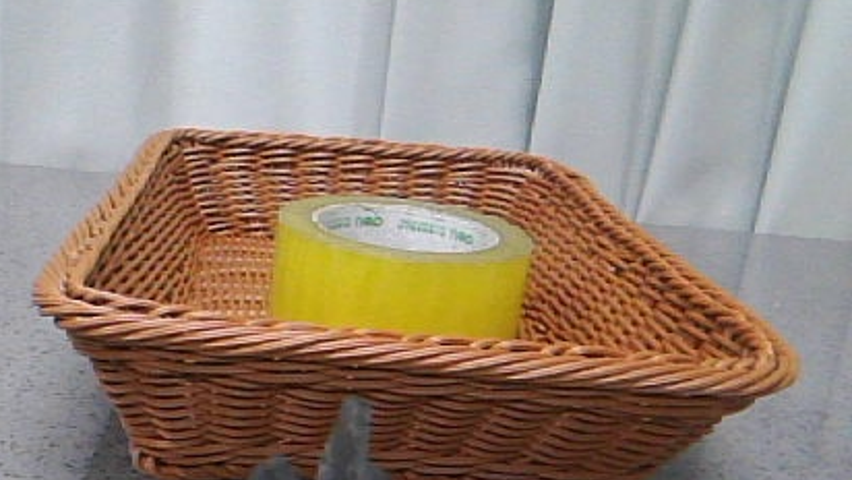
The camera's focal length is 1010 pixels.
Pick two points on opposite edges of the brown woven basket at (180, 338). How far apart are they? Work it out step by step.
Physical size ~ 23.8 cm
Opposite edges: (33, 298), (773, 331)
Size in pixels = sqrt((773 - 33)**2 + (331 - 298)**2) = 741 px
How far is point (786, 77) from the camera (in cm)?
78.1
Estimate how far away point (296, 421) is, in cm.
31.4
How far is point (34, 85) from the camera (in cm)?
75.9
